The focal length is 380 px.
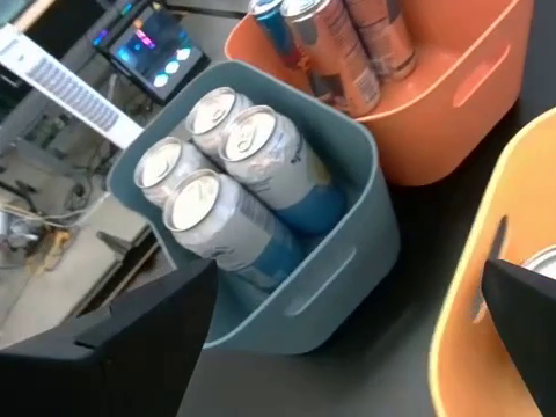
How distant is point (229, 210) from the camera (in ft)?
0.920

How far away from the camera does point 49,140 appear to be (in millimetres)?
2947

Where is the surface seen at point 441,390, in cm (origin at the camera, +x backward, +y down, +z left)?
(-14.7, 7.5, -6.8)

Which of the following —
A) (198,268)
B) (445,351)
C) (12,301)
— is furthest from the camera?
(12,301)

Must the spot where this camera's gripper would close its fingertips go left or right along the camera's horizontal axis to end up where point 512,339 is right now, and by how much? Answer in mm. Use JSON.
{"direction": "right", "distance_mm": 37}

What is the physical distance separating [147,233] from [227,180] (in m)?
0.256

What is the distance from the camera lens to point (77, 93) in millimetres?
2047

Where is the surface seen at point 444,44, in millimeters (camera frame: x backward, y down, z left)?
(-378, -172, -175)

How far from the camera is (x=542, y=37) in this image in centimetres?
33.9

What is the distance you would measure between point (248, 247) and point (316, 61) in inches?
7.98

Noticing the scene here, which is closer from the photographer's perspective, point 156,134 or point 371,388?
point 371,388

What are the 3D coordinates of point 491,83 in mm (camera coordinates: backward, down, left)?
(-269, -95, -162)

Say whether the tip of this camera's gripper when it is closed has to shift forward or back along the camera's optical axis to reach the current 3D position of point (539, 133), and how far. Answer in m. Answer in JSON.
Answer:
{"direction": "forward", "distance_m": 0.071}

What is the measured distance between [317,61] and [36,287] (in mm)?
2710

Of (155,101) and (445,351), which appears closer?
(445,351)

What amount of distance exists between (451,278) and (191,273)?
0.245m

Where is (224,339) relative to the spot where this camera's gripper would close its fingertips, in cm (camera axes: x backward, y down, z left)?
(-11.3, 5.6, 5.2)

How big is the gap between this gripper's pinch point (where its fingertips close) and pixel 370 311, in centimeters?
21.5

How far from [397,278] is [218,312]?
15.1 cm

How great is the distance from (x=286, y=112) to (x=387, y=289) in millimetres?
177

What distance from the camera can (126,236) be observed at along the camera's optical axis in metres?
0.565

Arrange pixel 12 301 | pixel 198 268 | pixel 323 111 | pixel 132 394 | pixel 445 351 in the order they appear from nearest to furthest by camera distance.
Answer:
pixel 132 394 < pixel 198 268 < pixel 445 351 < pixel 323 111 < pixel 12 301

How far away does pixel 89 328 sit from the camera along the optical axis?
0.067 metres

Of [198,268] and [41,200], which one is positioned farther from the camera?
[41,200]

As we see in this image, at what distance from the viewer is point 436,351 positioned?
0.153m

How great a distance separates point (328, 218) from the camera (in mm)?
344

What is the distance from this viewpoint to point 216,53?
2727mm
